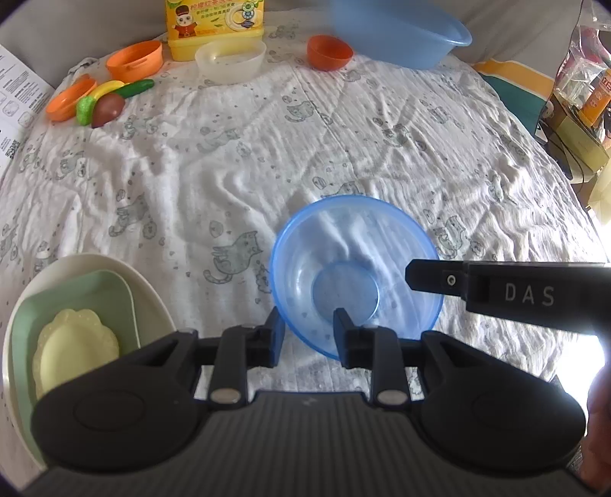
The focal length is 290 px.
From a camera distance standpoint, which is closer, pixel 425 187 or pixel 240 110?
pixel 425 187

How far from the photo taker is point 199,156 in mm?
244

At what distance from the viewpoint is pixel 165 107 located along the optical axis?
10.85 inches

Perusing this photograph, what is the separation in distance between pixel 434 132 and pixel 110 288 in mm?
366

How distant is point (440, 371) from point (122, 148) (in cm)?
32.3

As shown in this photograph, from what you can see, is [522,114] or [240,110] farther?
[522,114]

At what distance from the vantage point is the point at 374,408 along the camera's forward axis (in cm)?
5.7

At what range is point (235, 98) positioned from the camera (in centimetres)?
29.3

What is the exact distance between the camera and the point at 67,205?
0.676ft

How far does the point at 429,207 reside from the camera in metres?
0.246

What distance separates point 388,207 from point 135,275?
0.171 m

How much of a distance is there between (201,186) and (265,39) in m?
0.324

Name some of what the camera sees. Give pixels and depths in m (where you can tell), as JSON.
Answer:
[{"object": "orange pot", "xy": [134, 60]}, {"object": "small yellow plate", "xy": [76, 348], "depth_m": 0.143}, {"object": "orange bowl", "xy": [329, 52], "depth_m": 0.345}, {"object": "white dish", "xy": [95, 263], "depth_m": 0.164}, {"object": "green plate", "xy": [72, 298], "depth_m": 0.158}, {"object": "clear white bowl", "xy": [230, 61]}]

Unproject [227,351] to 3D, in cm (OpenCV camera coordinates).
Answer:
(-2.5, 3.3, 8.2)

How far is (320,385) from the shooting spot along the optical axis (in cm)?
16.4

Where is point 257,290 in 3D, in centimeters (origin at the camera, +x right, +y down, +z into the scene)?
(-3.5, 3.1, 19.1)

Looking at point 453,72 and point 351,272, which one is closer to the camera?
point 351,272

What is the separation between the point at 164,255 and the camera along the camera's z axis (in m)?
0.192
